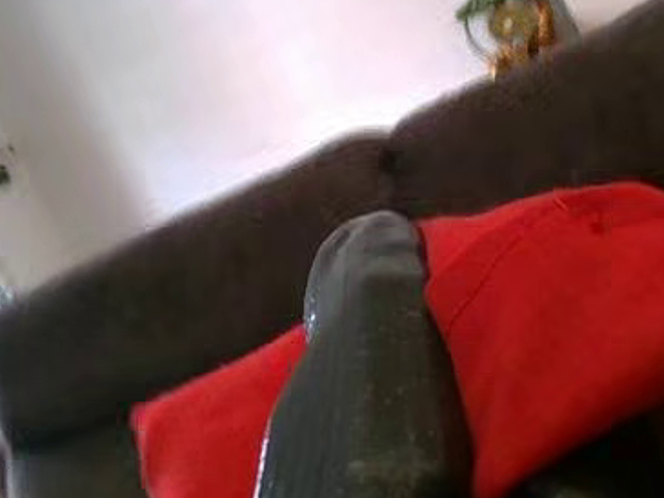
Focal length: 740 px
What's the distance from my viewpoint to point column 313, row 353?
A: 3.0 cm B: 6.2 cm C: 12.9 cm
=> B
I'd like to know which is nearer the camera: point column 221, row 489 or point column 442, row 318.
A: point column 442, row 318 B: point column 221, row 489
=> A
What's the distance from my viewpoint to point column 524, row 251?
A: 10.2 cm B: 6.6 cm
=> B
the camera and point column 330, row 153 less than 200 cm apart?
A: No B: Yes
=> B
